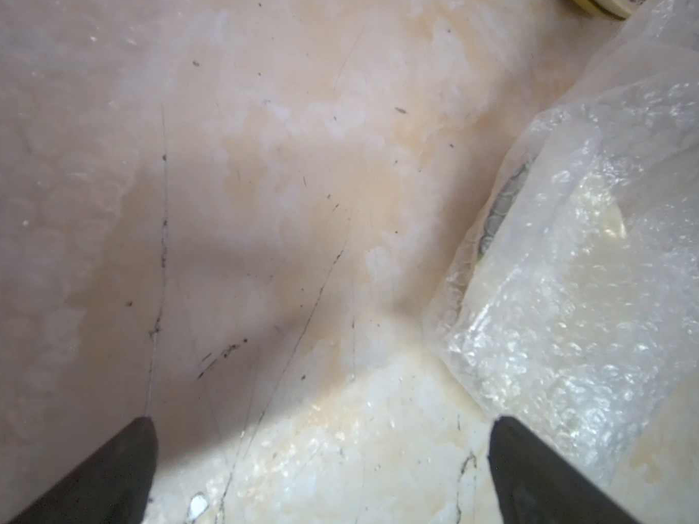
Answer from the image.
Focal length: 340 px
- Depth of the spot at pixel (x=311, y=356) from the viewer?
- 13.6 cm
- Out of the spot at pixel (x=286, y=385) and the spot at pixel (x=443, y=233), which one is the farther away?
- The spot at pixel (x=443, y=233)
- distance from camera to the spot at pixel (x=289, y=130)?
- 13.4 cm
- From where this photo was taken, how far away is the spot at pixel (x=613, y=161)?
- 16.8 cm
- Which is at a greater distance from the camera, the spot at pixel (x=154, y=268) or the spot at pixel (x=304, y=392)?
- The spot at pixel (x=304, y=392)
